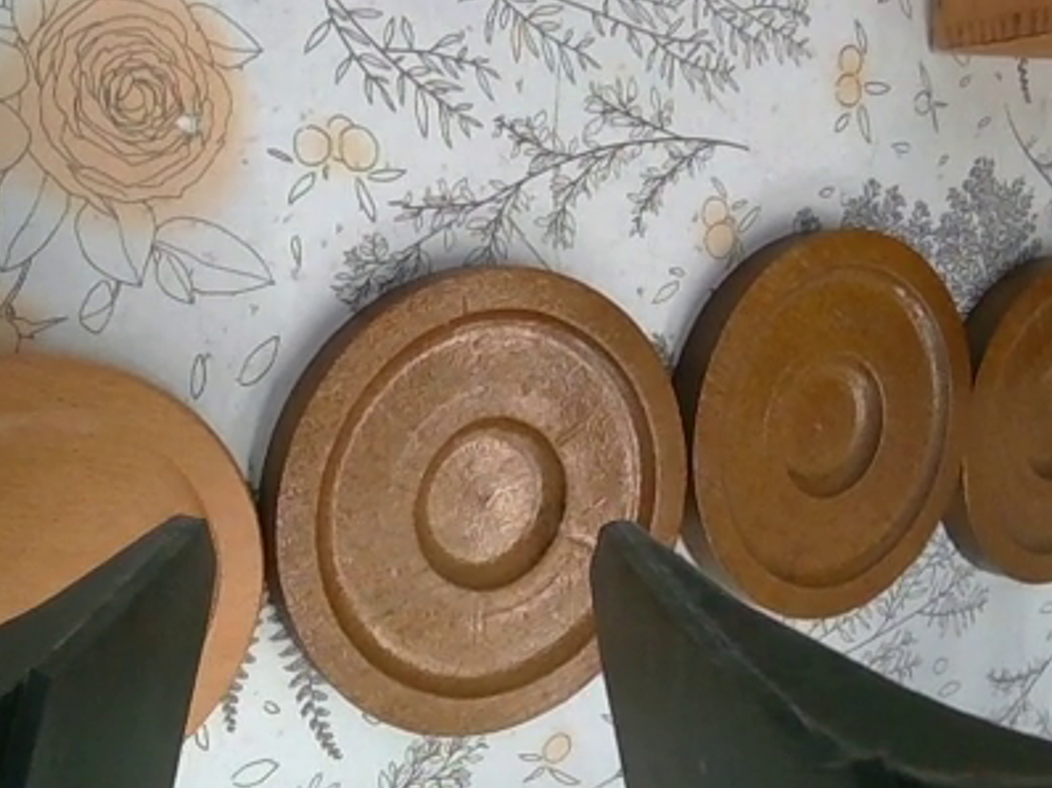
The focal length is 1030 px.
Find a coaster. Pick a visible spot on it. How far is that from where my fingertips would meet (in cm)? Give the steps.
Where the fingertips would meet: pixel (397, 539), depth ≈ 14.9 cm
Coaster: pixel (485, 416), depth ≈ 23.2 cm
Ahead = object depth − fingertip depth = 23.2 − 14.9 = 8.3 cm
Right of the fingertips ≈ 1.7 cm
Down from the fingertips ≈ -1.7 cm
Distance = √(ahead² + right² + down²) = √(8.3² + 1.7² + (-1.7)²) = 8.6 cm
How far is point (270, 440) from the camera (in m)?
0.218
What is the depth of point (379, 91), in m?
0.217
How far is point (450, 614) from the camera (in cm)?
23.6
